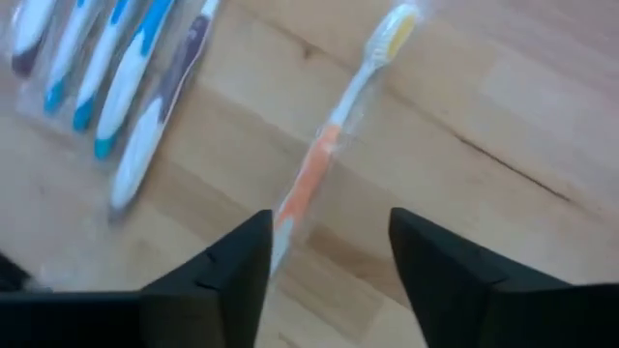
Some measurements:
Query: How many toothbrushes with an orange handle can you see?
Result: Just one
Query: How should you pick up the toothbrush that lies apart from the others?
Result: Grip it gently across the middle of its handle, keeping clear of the bristles.
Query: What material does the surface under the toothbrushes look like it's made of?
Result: Wood
Query: 9cm forward along the gripper axis — would that still leave it short of the orange toothbrush seen at <333, 145>?
Result: no
Query: pointing line of jaws within 2.9cm of the orange toothbrush seen at <333, 145>
Result: yes
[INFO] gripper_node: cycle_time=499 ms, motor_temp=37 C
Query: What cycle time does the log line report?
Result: 499 ms
